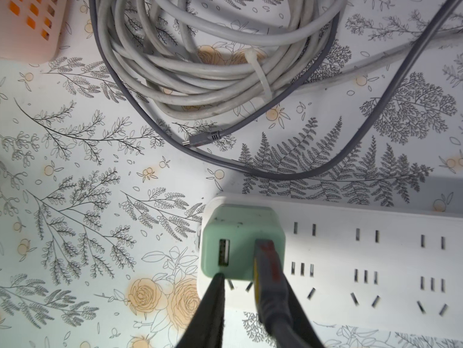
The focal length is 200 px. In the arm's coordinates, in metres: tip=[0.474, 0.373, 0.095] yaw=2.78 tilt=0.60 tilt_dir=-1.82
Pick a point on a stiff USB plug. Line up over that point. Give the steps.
Stiff USB plug: at (267, 268)
Spot straight below the gripper: (247, 284)
Gap right in the picture ~ 0.009 m
Gap up in the picture ~ 0.013 m
Picture right, in the arm's axes = (cos(yaw), sin(yaw)) = (cos(2.78), sin(2.78)) = (-0.935, 0.354)
Picture up, in the arm's axes = (-sin(yaw), cos(yaw)) = (-0.354, -0.935)
Move = gap right * picture right + gap up * picture up = 0.009 * (-0.935, 0.354) + 0.013 * (-0.354, -0.935) = (-0.013, -0.009) m
Target = tip + move = (0.474, 0.373) + (-0.013, -0.009) = (0.461, 0.364) m
Distance to move = sqrt((-0.013)**2 + (-0.009)**2) = 0.016 m
Lined up before the move (within 0.02 m)? 0.016 < 0.02, so yes
